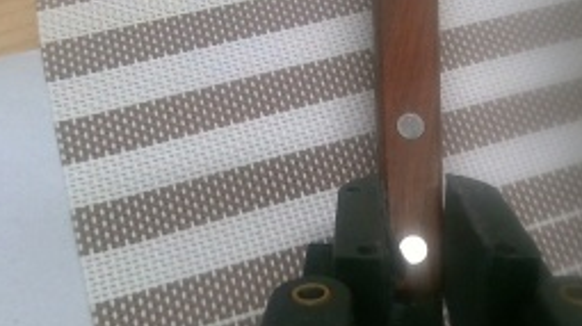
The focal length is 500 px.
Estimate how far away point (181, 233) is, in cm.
11.6
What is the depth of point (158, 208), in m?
0.117
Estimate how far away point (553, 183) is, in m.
0.127
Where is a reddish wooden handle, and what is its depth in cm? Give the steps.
Position in the image: (414, 58)
Edge pixels: (377, 119), (439, 117)
Span in the image = sqrt((439 - 377)^2 + (119 - 117)^2) = 62 px
Real span ≈ 1.3 cm
Distance from the camera = focal length * real span / span in the image = 500 * 1.3 / 62 = 10.5 cm
